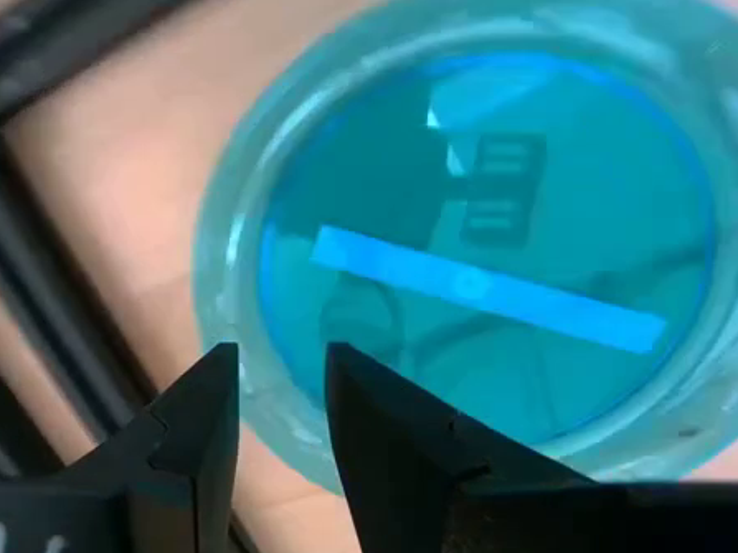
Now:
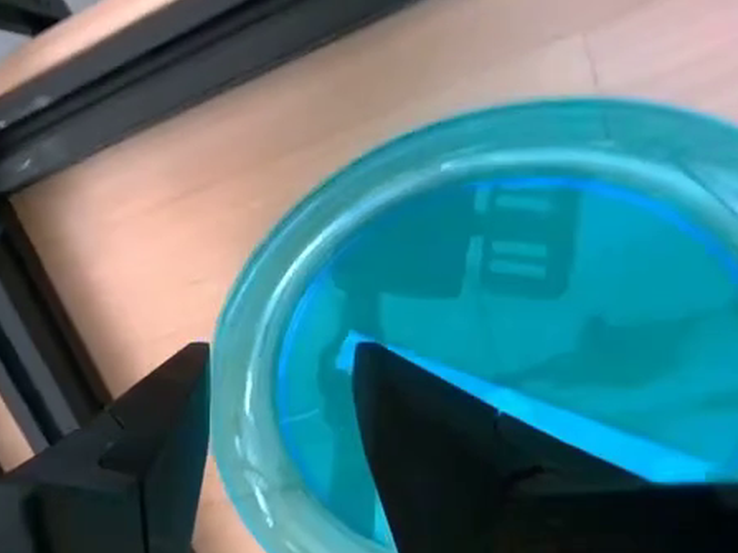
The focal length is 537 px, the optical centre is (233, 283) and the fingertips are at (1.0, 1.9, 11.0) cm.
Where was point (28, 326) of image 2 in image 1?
[27, 241]
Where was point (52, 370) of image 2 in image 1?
[52, 282]
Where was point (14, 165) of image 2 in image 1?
[0, 88]
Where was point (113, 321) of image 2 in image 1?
[104, 240]
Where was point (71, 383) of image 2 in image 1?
[73, 301]
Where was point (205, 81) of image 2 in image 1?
out of view
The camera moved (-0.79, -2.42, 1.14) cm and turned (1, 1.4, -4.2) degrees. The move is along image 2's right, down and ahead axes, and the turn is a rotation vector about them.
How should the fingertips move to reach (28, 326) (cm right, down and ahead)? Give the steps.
In image 1: (27, 241)
Lens distortion: small
Corrected for the turn = (27, 241) rotated by (-1, -1.4, 4.2) degrees = (15, 234)
Disparity in y = 234 - 326 = -92 px
Pixels from centre = 234 - 283 = -49 px
Depth = (focal length * move down - pixels from centre * move ahead) / disparity = (537 * (-2.42) - (-49) * 1.14) / (-92) = (-1299.54 - (-55.86)) / (-92) = -1243.68 / (-92) = 13.5 cm
Right of the camera = (x - centre x) * depth / focal length = (28 - 233) * 13.5 / 537 = -5.2 cm
Down from the camera = (y - centre y) * depth / focal length = (326 - 283) * 13.5 / 537 = 1.1 cm
From the fingertips = (right, down, depth) - fingertips = (-5.2, 1.1, 13.5) - (1.0, 1.9, 11.0) = (-6.2, -0.8, 2.5) cm
Between the fingers? no
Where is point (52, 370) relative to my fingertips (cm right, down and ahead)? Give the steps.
In image 1: (52, 282)
Lens distortion: small
Corrected for the turn = (52, 282) rotated by (-1, -1.4, 4.2) degrees = (38, 278)
Disparity in y = 278 - 370 = -92 px
Pixels from centre = 278 - 283 = -5 px
Depth = (focal length * move down - pixels from centre * move ahead) / disparity = (537 * (-2.42) - (-5) * 1.14) / (-92) = (-1299.54 - (-5.7)) / (-92) = -1293.84 / (-92) = 14.1 cm
Right of the camera = (x - centre x) * depth / focal length = (52 - 233) * 14.1 / 537 = -4.8 cm
Down from the camera = (y - centre y) * depth / focal length = (370 - 283) * 14.1 / 537 = 2.3 cm
From the fingertips = (right, down, depth) - fingertips = (-4.8, 2.3, 14.1) - (1.0, 1.9, 11.0) = (-5.8, 0.4, 3.1) cm
Between the fingers? no
